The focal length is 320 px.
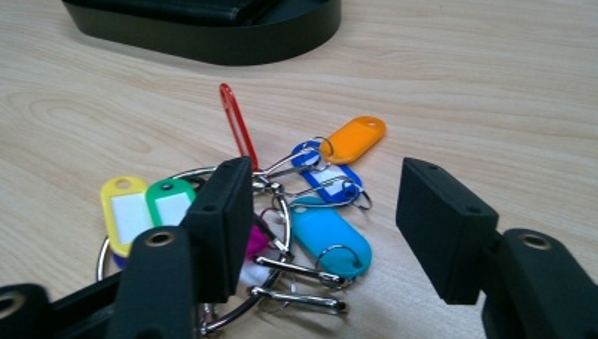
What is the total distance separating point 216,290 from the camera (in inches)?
2.94

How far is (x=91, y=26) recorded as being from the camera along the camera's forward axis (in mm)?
296

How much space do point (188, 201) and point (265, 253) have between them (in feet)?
0.151

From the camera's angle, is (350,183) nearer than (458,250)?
No

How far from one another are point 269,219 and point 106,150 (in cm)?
11.9

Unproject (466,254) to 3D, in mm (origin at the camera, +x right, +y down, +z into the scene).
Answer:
(38, 19, 73)

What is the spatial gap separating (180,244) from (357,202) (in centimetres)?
10.5

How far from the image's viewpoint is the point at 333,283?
0.411ft

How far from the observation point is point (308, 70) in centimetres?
23.9

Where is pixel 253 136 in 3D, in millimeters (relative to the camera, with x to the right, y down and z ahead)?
(-27, -20, 195)

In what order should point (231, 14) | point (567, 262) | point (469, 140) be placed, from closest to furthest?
point (567, 262)
point (469, 140)
point (231, 14)

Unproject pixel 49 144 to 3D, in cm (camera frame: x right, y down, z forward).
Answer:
(-15.8, -1.6, 20.4)

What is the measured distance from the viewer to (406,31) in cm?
26.8

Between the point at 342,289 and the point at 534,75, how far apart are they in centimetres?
19.9

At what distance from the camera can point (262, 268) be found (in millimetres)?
130

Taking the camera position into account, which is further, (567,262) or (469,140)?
(469,140)

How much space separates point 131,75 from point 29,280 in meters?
0.168

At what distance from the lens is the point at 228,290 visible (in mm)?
75

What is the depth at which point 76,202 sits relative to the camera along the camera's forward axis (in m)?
0.171

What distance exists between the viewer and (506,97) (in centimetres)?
20.2

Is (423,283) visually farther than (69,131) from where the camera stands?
No

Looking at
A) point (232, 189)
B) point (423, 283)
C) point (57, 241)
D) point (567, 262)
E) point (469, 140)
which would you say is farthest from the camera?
point (469, 140)

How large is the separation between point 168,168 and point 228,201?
120mm
